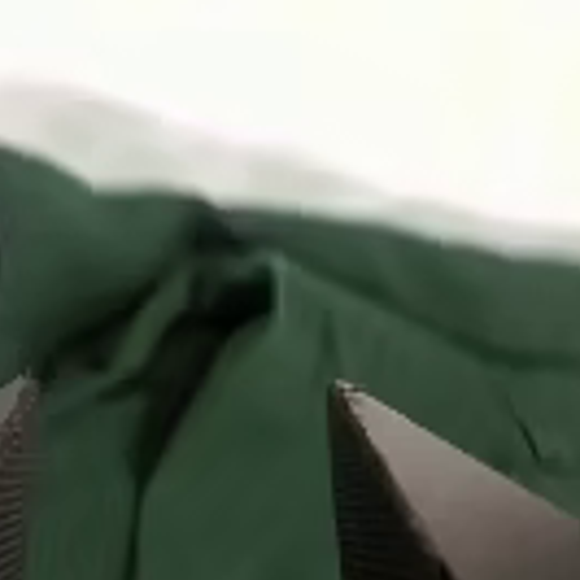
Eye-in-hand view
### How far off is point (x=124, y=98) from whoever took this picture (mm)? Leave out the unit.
332

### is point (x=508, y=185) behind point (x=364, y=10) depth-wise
Yes

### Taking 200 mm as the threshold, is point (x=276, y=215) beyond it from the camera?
Yes

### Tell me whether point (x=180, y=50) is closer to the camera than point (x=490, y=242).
Yes

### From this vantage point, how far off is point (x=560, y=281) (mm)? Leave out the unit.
427

